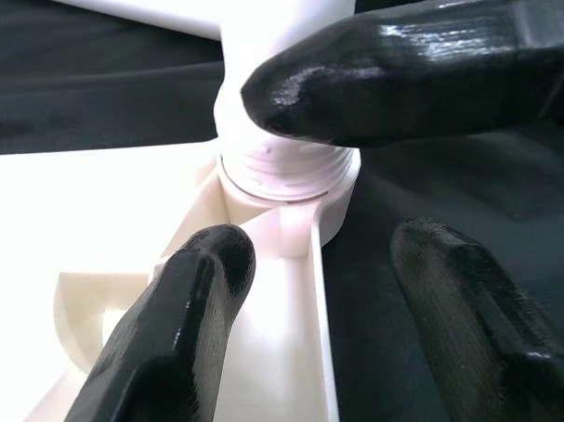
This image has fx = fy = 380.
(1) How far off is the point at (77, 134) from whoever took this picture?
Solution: 216 millimeters.
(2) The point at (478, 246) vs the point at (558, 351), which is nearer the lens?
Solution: The point at (558, 351).
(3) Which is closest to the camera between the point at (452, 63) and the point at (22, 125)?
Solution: The point at (452, 63).
